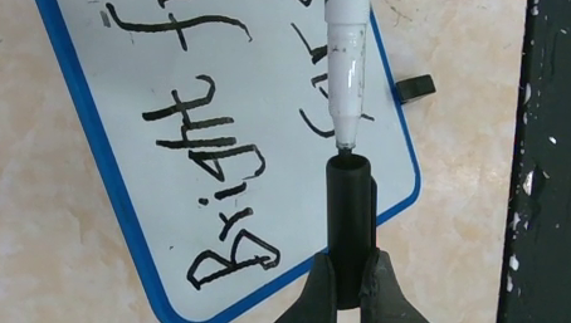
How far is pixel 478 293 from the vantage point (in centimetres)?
38.9

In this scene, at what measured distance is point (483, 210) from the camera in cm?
38.5

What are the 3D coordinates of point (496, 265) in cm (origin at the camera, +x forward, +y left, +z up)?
(38.7, -15.8, -7.8)

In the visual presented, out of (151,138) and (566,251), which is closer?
(151,138)

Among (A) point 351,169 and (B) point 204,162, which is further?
(B) point 204,162

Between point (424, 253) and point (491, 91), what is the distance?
0.13 metres

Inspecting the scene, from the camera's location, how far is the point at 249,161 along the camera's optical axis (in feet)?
0.85

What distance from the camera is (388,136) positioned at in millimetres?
343

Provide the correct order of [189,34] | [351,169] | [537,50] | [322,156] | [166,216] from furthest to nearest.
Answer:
[537,50], [322,156], [189,34], [166,216], [351,169]

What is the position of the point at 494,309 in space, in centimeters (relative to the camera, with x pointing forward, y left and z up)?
(38.9, -15.8, -11.2)

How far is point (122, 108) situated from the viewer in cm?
21.9

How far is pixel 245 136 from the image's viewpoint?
0.26 metres

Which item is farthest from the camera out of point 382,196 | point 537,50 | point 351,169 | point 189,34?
point 537,50

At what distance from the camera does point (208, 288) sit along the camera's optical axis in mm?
229

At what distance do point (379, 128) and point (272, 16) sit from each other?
98 mm

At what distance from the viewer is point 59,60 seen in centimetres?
20.9

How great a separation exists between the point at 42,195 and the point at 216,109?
205 millimetres

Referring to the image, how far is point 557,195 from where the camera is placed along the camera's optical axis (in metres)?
0.38

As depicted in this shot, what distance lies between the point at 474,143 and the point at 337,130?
282mm

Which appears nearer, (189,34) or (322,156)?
(189,34)

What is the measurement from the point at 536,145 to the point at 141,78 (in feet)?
0.94

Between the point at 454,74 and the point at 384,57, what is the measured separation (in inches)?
2.40

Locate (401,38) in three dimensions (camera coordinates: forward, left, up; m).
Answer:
(0.380, -0.082, 0.086)
